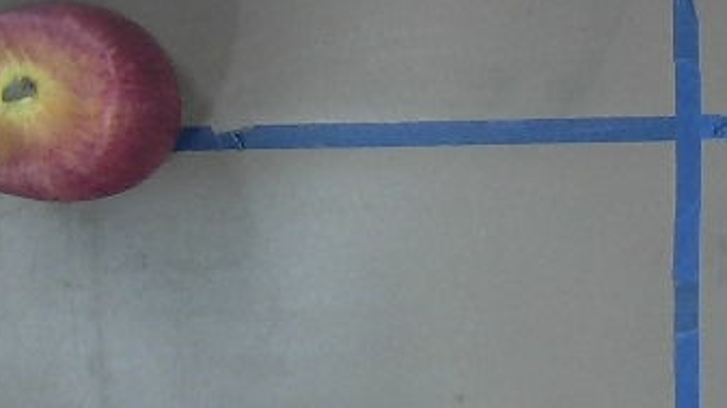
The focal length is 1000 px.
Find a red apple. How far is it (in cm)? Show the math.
Position in the image: (59, 96)
Opposite edges: (59, 3), (59, 199)
Apparent size = 199 − 3 = 196 px
Real size ≈ 6.7 cm
Depth = focal length × real size / apparent size = 1000 × 6.7 / 196 = 34.2 cm
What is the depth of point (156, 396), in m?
0.415
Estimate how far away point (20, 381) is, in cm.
41.5
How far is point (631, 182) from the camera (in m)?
0.401
